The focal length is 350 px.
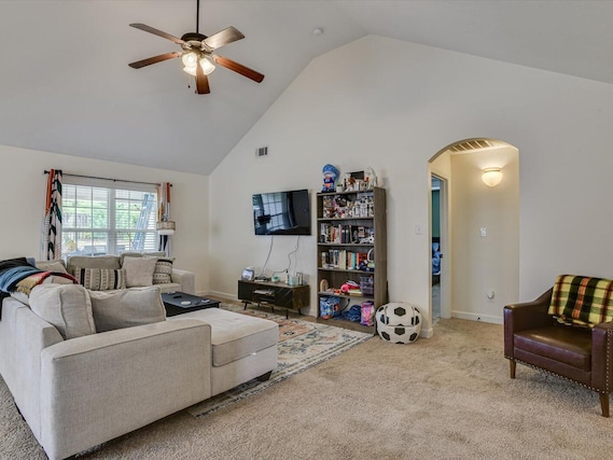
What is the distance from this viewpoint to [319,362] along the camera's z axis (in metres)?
3.23

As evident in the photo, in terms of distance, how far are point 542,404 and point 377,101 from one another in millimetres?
3617

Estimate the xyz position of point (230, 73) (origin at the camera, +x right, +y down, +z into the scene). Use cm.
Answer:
(-108, -220, 486)

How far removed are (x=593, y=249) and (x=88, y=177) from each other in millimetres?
6409

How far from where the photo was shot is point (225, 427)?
2.16 m

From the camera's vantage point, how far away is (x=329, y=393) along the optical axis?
261 cm

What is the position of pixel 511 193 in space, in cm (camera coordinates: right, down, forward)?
(266, -48, 447)

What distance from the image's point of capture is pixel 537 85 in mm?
3329

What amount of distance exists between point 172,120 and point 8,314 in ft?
12.1

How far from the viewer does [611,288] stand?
277cm

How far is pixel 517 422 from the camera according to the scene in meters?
2.22

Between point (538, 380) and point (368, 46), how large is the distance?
4.18m

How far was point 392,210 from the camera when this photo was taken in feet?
14.2

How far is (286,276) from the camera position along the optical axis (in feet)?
17.7

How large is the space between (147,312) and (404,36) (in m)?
3.93

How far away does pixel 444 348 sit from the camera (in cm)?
365

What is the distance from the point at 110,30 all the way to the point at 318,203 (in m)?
3.07

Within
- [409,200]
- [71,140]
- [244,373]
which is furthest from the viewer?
[71,140]

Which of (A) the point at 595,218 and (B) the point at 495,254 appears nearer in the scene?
(A) the point at 595,218

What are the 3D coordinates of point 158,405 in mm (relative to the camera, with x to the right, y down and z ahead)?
(-890, 1059, 2086)

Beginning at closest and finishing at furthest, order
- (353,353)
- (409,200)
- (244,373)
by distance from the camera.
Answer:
(244,373) → (353,353) → (409,200)

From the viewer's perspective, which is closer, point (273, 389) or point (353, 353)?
point (273, 389)
